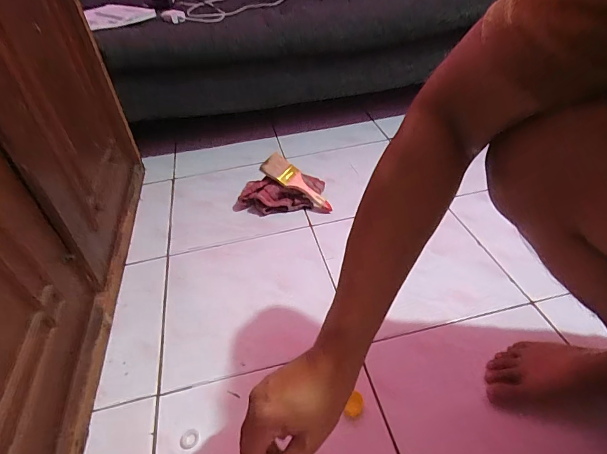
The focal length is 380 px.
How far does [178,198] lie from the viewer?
0.941 meters

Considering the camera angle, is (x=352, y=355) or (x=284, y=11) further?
(x=284, y=11)

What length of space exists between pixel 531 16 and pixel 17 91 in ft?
2.042

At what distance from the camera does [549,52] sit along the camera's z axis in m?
0.245

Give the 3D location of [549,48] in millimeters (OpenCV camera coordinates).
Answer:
(159, -115, 243)

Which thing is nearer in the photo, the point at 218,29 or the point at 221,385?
the point at 221,385

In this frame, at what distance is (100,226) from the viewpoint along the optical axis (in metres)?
0.723

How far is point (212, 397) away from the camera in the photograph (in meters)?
0.534

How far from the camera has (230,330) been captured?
2.032 feet

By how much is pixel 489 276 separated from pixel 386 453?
1.186ft

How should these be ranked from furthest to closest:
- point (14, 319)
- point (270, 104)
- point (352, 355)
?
1. point (270, 104)
2. point (14, 319)
3. point (352, 355)

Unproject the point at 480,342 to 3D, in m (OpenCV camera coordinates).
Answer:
(0.269, 0.176, 0.574)

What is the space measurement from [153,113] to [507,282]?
91.7cm

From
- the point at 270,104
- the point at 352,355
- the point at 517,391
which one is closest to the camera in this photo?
the point at 352,355

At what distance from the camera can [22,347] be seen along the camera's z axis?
18.07 inches

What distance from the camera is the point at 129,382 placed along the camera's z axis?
572 millimetres

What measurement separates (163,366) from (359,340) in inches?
14.20

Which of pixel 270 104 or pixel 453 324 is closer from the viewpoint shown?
pixel 453 324

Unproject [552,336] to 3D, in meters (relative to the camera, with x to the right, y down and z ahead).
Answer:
(0.372, 0.164, 0.565)

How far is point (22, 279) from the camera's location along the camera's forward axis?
471 mm

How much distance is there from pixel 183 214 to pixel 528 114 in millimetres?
748

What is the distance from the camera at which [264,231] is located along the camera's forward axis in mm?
821

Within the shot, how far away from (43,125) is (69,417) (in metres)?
0.424
